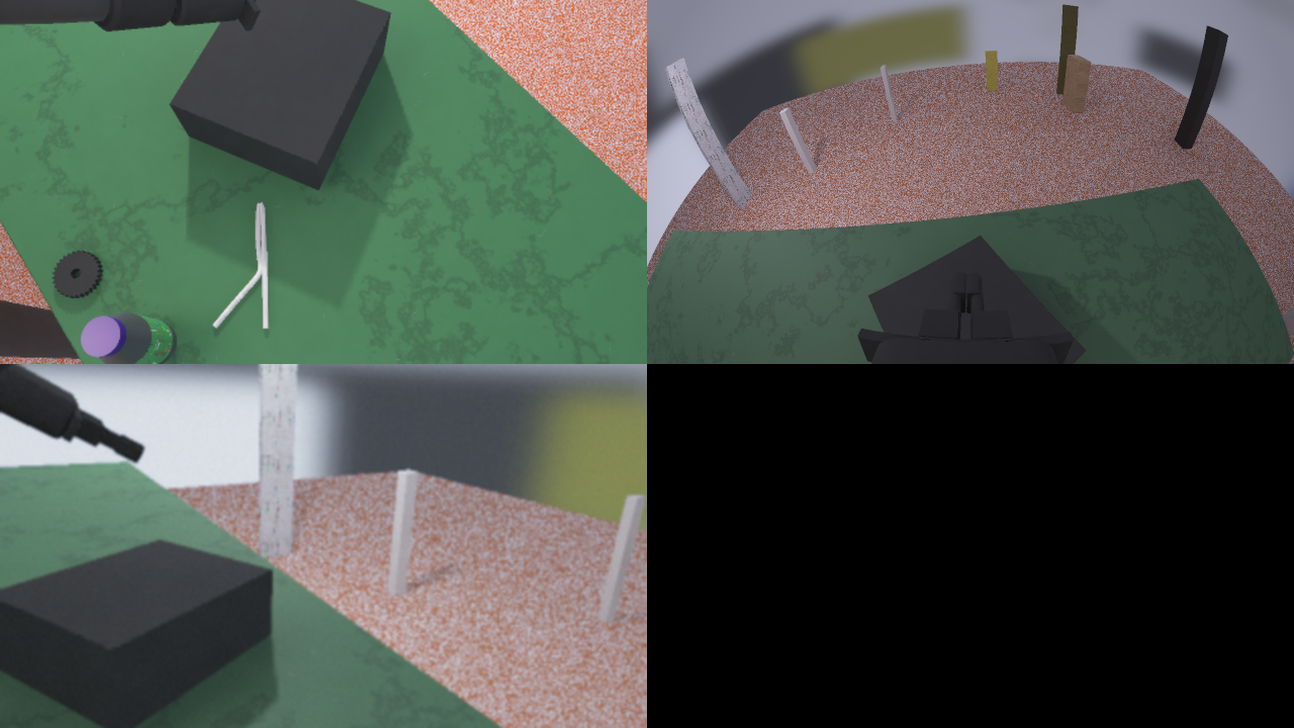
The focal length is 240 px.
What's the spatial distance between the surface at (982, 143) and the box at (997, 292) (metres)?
1.90
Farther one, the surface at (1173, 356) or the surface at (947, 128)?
surface at (947, 128)
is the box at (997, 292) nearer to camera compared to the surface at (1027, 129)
Yes
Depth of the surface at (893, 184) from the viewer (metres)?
1.78
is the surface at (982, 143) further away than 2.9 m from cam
No
